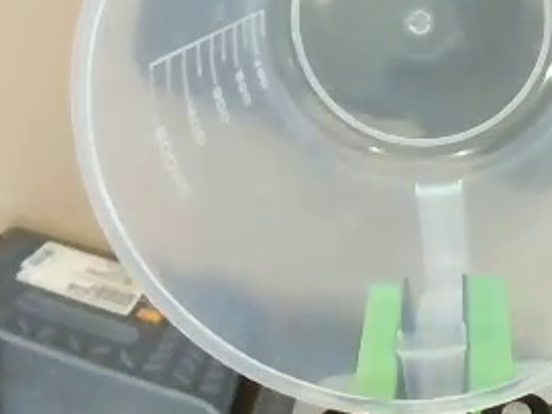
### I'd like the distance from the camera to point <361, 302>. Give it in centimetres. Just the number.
13.6

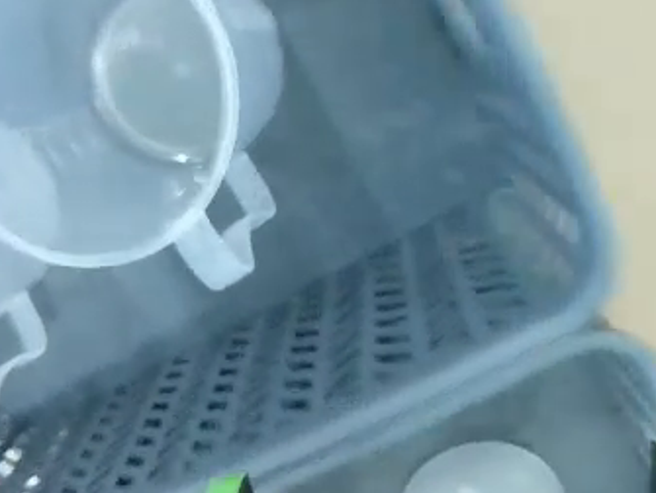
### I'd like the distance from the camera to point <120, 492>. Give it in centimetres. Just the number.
22.9

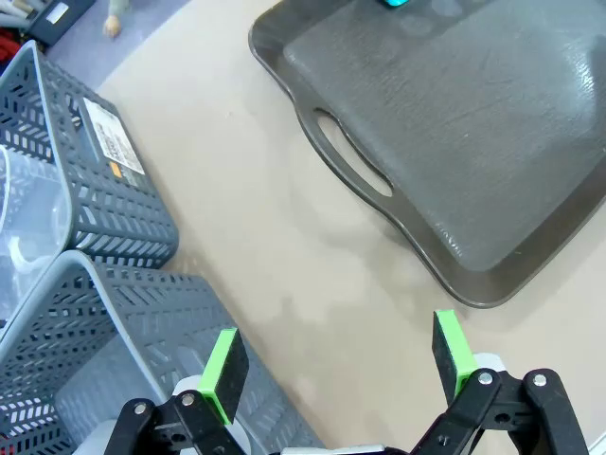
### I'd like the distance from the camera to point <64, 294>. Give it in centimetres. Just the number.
17.2

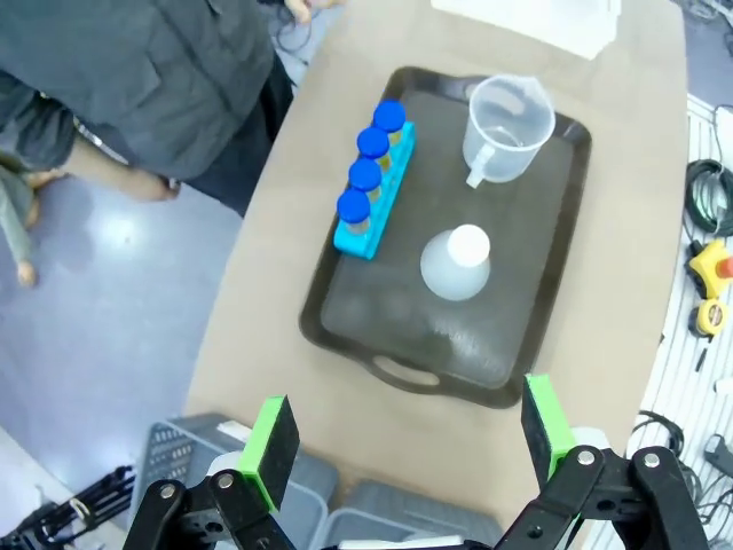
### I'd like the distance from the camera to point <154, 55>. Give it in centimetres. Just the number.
42.5

